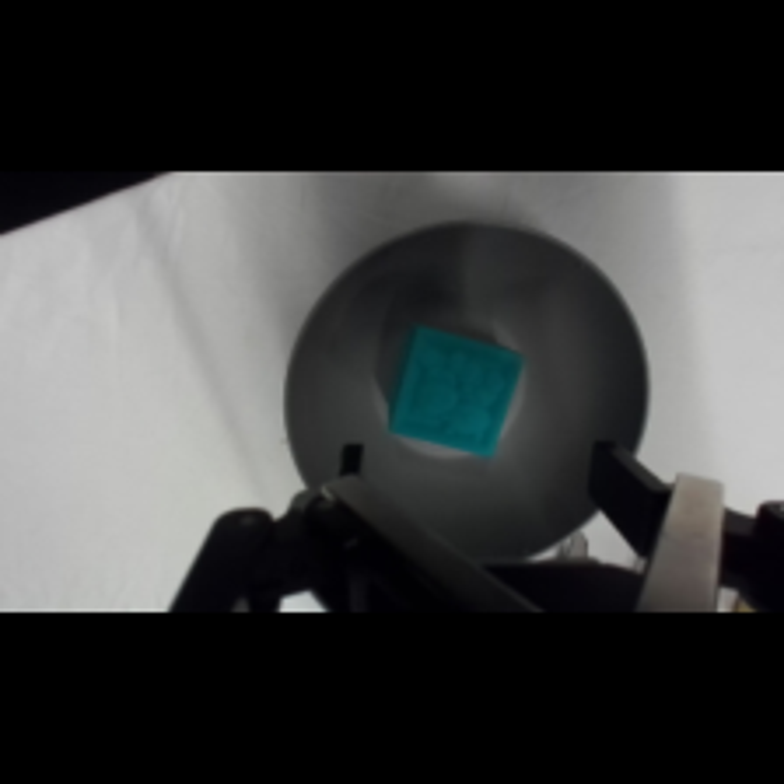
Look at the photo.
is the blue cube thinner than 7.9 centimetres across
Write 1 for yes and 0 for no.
1
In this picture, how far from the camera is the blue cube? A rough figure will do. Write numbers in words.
Twenty-two centimetres.
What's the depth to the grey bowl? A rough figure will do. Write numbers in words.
Twenty-three centimetres.
